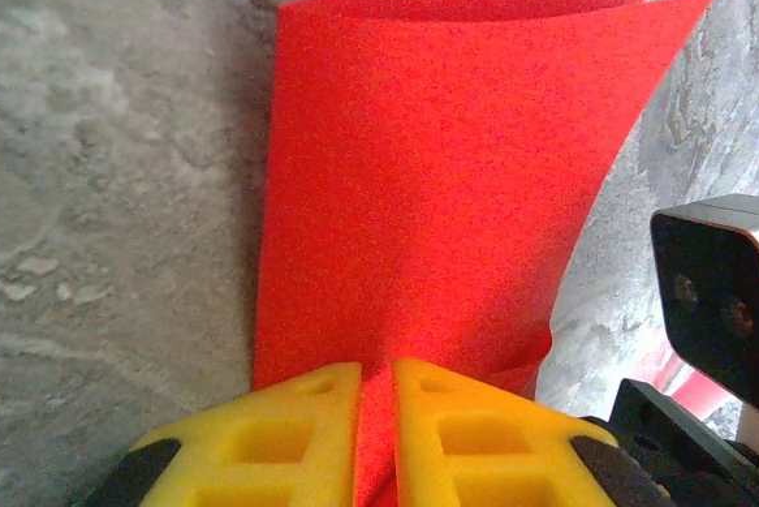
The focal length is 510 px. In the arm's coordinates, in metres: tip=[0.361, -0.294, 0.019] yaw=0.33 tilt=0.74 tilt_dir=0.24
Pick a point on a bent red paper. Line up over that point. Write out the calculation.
Bent red paper: at (449, 181)
Spot straight below the gripper: (364, 381)
Offset right in the picture ≈ 0.015 m
Offset up in the picture ≈ 0.038 m
Picture right, in the arm's axes = (cos(yaw), sin(yaw)) = (cos(0.33), sin(0.33)) = (0.946, 0.324)
Picture up, in the arm's axes = (-sin(yaw), cos(yaw)) = (-0.324, 0.946)
Move = offset right * picture right + offset up * picture up = 0.015 * (0.946, 0.324) + 0.038 * (-0.324, 0.946) = (0.002, 0.041) m
New position = tip + move = (0.361, -0.294) + (0.002, 0.041) = (0.363, -0.253) m
Length of the move = sqrt(0.002^2 + 0.041^2) = 0.041 m
Lined up to begin with (within 0.02 m)? 0.041 >= 0.02, so no
